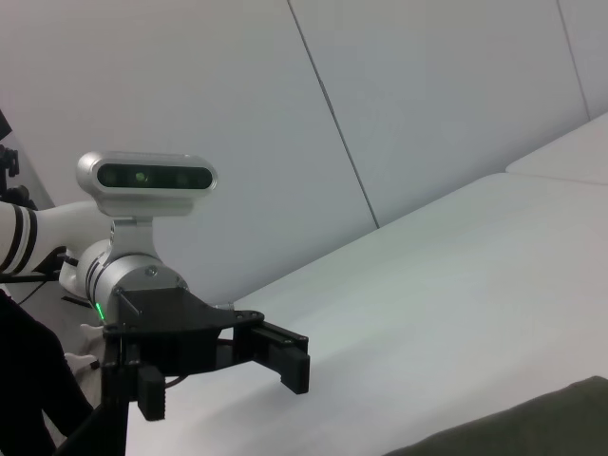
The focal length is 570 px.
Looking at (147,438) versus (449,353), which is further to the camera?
(147,438)

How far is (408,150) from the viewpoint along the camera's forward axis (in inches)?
34.09

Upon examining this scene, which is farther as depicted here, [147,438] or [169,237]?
[169,237]

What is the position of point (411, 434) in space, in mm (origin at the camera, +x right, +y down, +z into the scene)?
(70, 140, 399)

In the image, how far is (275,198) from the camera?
0.83m

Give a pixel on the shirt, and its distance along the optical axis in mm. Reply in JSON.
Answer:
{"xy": [532, 428], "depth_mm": 346}

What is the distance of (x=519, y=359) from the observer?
1.402ft

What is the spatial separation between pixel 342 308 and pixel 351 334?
0.07 m

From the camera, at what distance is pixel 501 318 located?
0.49m

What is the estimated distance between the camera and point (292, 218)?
84.3 centimetres

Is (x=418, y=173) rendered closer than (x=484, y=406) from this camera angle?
No

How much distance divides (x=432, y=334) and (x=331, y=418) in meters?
0.12

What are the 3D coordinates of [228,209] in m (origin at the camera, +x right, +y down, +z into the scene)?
(-0.115, -0.031, 0.817)

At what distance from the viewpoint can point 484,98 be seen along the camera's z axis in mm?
879

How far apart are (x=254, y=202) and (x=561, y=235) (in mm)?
413

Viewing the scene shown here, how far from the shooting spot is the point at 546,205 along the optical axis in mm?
675

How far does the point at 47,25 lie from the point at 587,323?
67.5cm

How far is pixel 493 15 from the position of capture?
856 millimetres
